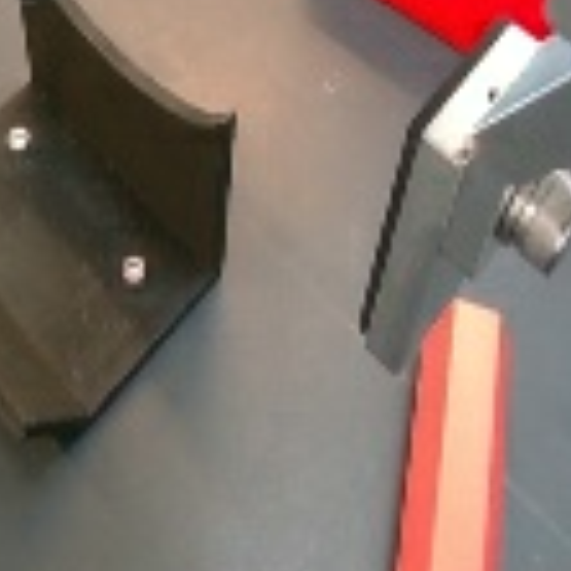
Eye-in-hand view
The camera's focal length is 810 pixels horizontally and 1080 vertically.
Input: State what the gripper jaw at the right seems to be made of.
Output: Mostly silvery metal
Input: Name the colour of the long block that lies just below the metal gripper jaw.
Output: Red
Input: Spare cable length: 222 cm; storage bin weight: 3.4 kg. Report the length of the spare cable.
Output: The spare cable is 222 cm long.
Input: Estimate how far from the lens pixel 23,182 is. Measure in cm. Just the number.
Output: 34.2
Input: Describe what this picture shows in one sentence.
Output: A metal gripper jaw is at the right above a red block, with a dark angled holder with a curved edge and two screws at the left, all over a grey surface.
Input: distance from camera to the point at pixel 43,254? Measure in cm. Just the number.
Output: 32.7
